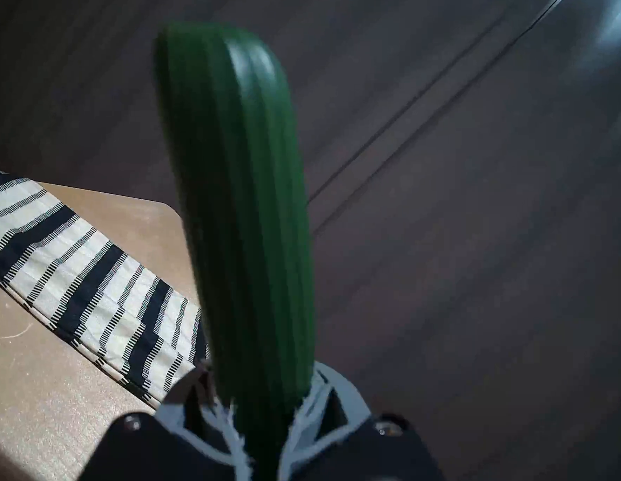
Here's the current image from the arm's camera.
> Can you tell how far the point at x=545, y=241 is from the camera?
The camera is 97.3 cm from the point at x=545, y=241.
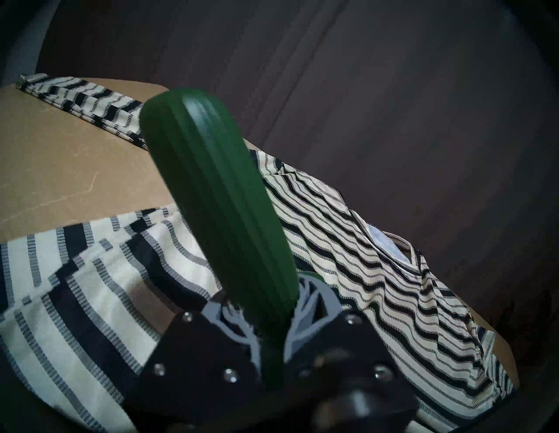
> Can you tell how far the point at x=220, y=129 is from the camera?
The camera is 6.8 cm from the point at x=220, y=129.
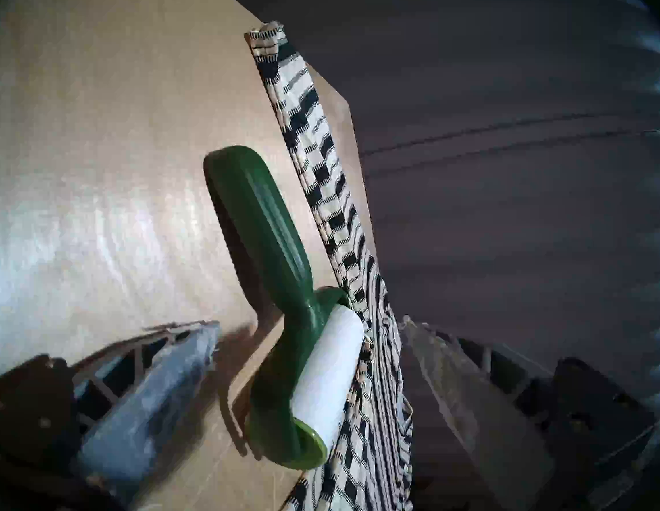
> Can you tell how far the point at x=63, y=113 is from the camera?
The camera is 6.9 cm from the point at x=63, y=113.
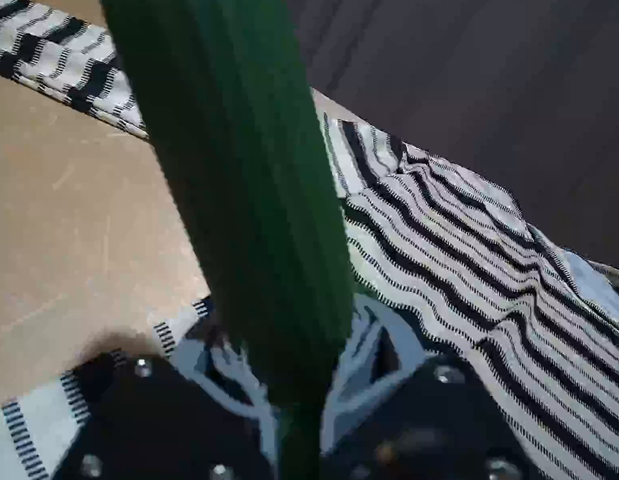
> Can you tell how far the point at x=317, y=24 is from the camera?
The camera is 94.4 cm from the point at x=317, y=24.
